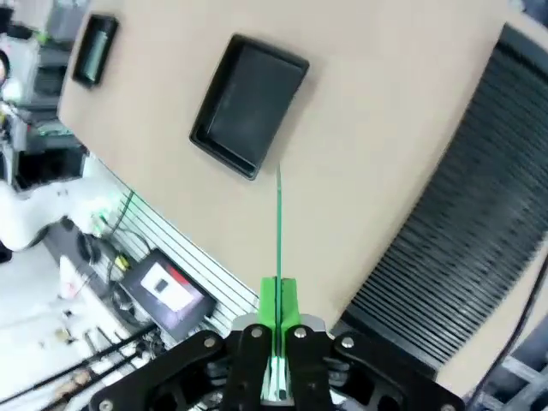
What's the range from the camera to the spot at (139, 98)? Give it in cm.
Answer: About 56 cm.
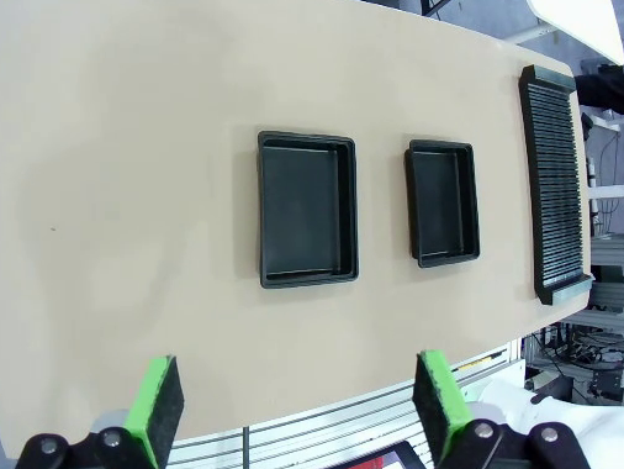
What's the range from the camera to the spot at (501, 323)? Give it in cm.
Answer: About 78 cm.
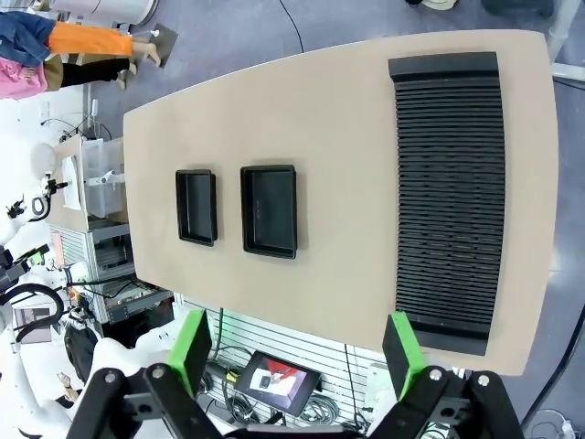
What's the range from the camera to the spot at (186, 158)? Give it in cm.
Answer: About 84 cm.
